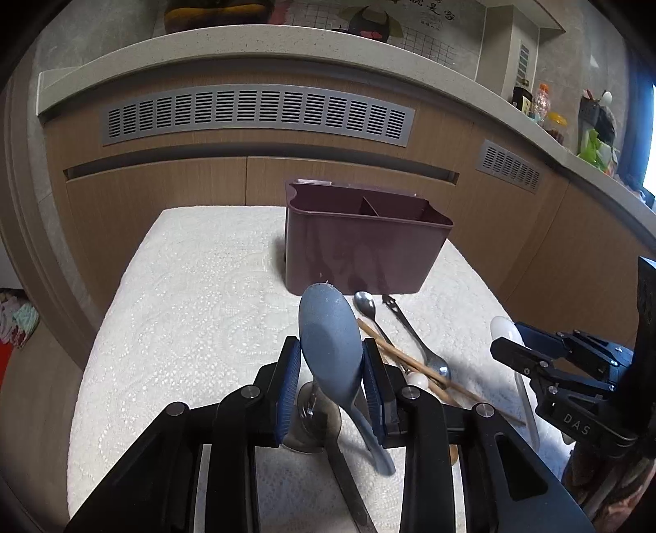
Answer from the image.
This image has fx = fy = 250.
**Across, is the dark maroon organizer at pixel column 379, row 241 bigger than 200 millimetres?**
No

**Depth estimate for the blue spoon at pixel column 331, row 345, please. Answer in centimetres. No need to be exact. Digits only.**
11

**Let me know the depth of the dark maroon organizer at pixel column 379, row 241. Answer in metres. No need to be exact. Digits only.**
0.25

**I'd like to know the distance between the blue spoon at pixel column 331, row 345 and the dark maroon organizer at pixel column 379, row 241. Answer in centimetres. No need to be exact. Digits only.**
16

